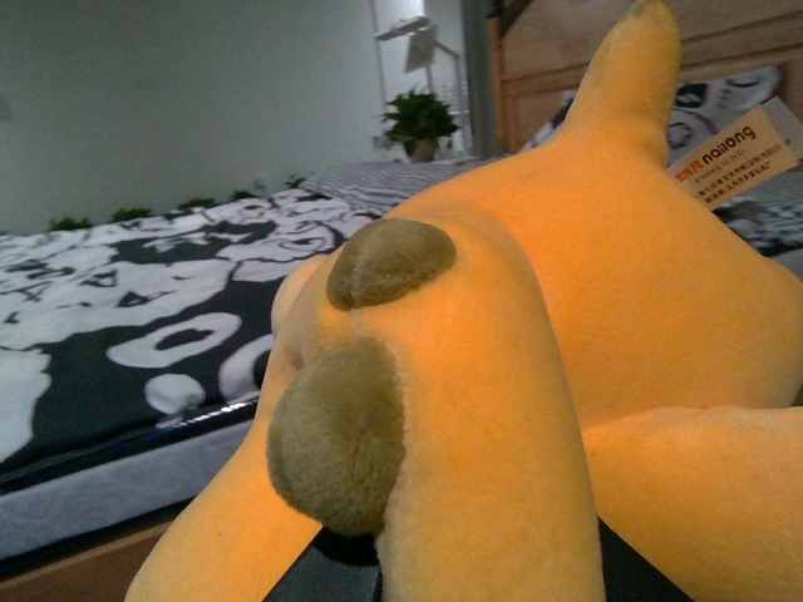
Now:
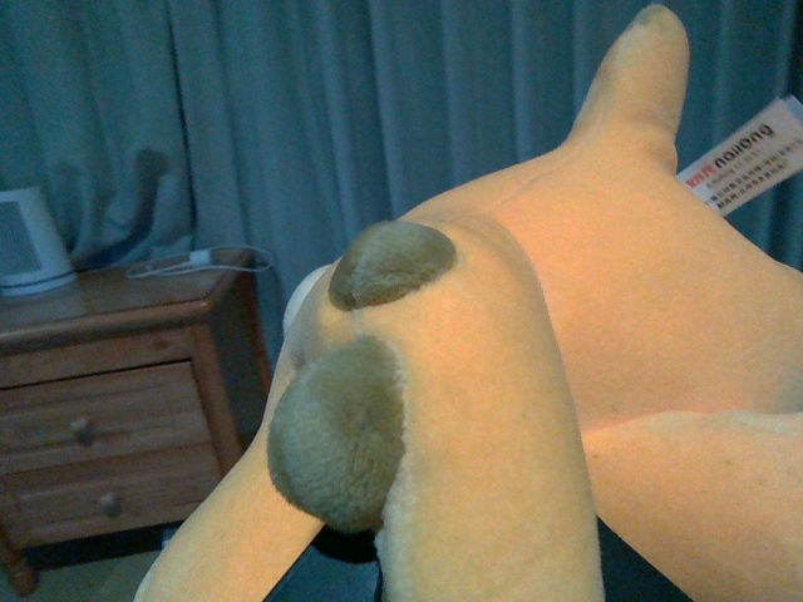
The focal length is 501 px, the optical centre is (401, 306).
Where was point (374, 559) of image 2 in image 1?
on the gripper
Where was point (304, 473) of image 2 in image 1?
on the gripper
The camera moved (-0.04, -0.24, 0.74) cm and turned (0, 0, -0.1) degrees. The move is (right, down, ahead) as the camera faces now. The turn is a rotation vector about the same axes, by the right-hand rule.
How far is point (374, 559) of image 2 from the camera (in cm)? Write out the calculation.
Match in image 1: it moves with the camera, so can't triangulate
Estimated depth ≈ 6.4 cm
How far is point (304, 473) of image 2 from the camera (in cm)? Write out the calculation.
Match in image 1: it moves with the camera, so can't triangulate
Estimated depth ≈ 5.8 cm
